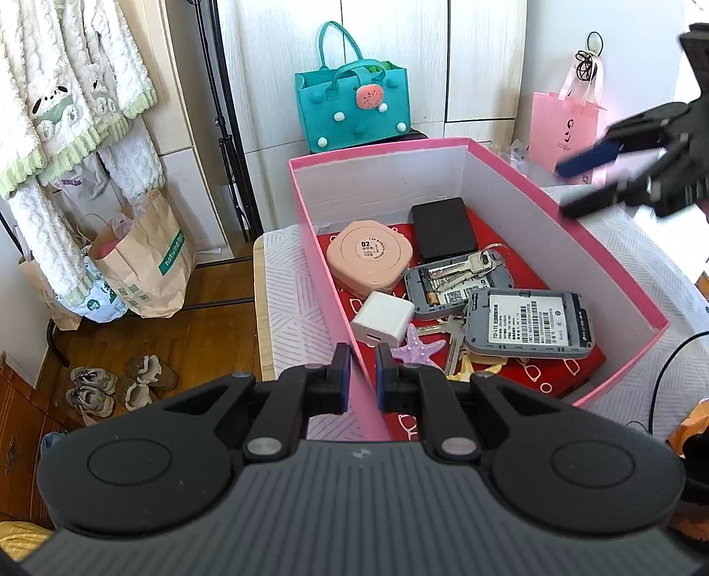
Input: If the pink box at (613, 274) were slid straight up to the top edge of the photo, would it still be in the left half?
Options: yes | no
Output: no
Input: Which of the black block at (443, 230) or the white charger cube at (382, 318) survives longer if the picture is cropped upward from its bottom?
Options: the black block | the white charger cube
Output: the black block
